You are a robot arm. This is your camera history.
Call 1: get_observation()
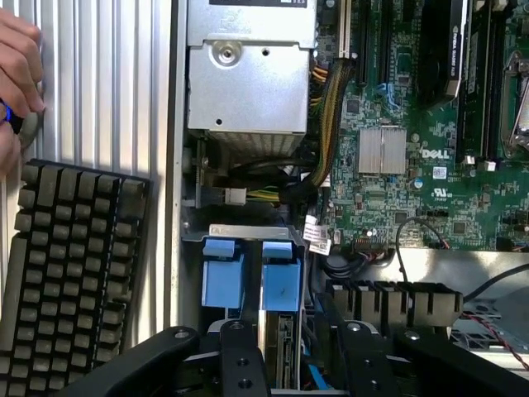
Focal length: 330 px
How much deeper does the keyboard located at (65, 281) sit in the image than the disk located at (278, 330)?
12.5 cm
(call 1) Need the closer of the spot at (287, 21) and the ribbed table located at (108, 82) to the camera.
the spot at (287, 21)
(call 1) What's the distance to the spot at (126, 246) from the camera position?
31.0 cm
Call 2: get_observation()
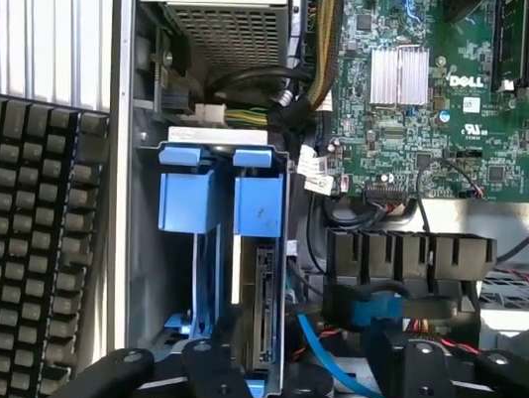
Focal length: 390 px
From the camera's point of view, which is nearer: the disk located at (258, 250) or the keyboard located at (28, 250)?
the disk
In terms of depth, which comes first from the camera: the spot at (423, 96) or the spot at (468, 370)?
the spot at (468, 370)
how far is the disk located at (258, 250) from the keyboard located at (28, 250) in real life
22.8 cm
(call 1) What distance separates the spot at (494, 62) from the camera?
30.6 cm
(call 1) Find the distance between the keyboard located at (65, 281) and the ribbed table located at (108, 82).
20.8 cm
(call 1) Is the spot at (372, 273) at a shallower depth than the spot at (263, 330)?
no
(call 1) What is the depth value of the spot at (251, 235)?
18.3 cm
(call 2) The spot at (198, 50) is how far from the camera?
22.1 cm
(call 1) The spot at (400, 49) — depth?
31.1 cm
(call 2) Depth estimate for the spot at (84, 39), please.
34.0 cm
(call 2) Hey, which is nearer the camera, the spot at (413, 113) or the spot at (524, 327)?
the spot at (524, 327)
